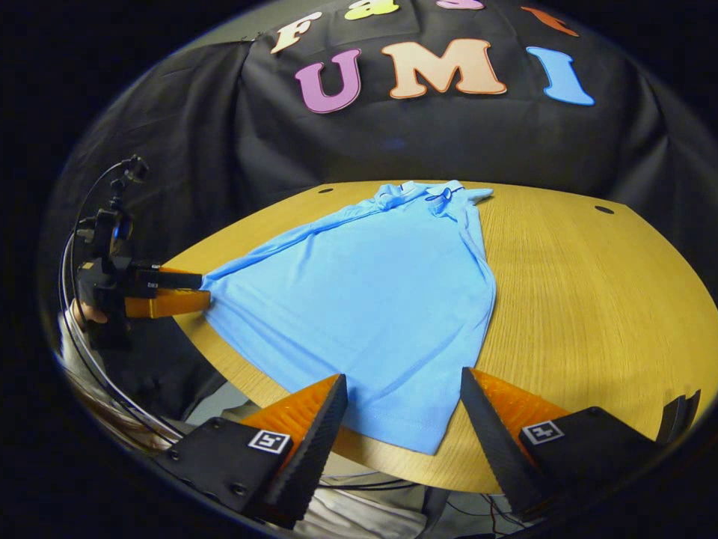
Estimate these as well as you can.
**Question:** which one closer to camera, the spot at x=353, y=147 or the spot at x=567, y=296?
**Answer:** The spot at x=567, y=296 is closer.

**Question:** How far from the camera would you say the spot at x=431, y=300 is in inches?
**Answer:** Close to 8.4 inches.

**Question:** Tell me the distance from the viewpoint to the spot at x=476, y=298. Give it in inches.
**Answer:** 7.9 inches.

